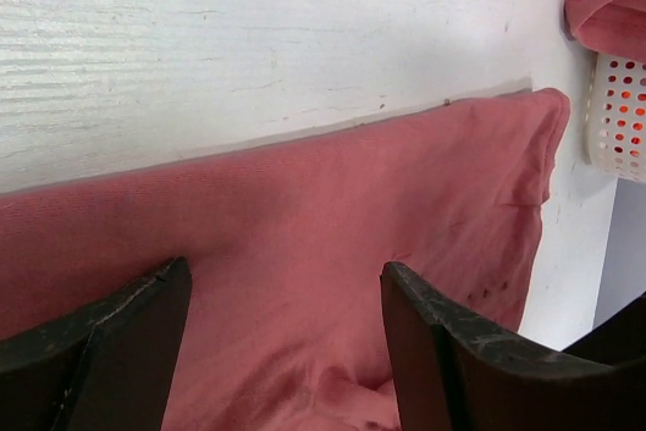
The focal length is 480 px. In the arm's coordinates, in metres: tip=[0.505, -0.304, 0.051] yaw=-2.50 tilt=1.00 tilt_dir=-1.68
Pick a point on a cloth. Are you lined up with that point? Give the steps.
Cloth: pixel (282, 414)
Spot straight below the gripper: (239, 256)
Gap right in the image ≈ 0.020 m
Gap up in the image ≈ -0.071 m
Image right, in the arm's axes = (cos(yaw), sin(yaw)) = (cos(-2.50), sin(-2.50)) = (-0.801, -0.598)
Image up, in the arm's axes = (-sin(yaw), cos(yaw)) = (0.598, -0.801)
Move = gap right * image right + gap up * image up = 0.020 * (-0.801, -0.598) + (-0.071) * (0.598, -0.801) = (-0.058, 0.045) m
Target = tip + move = (0.505, -0.304) + (-0.058, 0.045) = (0.447, -0.259) m
Distance to move = sqrt((-0.058)^2 + 0.045^2) = 0.073 m
Lined up (within 0.02 m)? 0.073 >= 0.02, so no
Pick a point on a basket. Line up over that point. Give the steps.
Basket: pixel (644, 108)
Spot straight below the gripper: (239, 256)
Gap right in the image ≈ 0.352 m
Gap up in the image ≈ 0.049 m
Image right, in the arm's axes = (cos(yaw), sin(yaw)) = (cos(-2.50), sin(-2.50)) = (-0.801, -0.598)
Image up, in the arm's axes = (-sin(yaw), cos(yaw)) = (0.598, -0.801)
Move = gap right * image right + gap up * image up = 0.352 * (-0.801, -0.598) + 0.049 * (0.598, -0.801) = (-0.253, -0.250) m
Target = tip + move = (0.505, -0.304) + (-0.253, -0.250) = (0.252, -0.554) m
Distance to move = sqrt((-0.253)^2 + (-0.250)^2) = 0.356 m
Lined up before the move (within 0.02 m)? 0.356 >= 0.02, so no
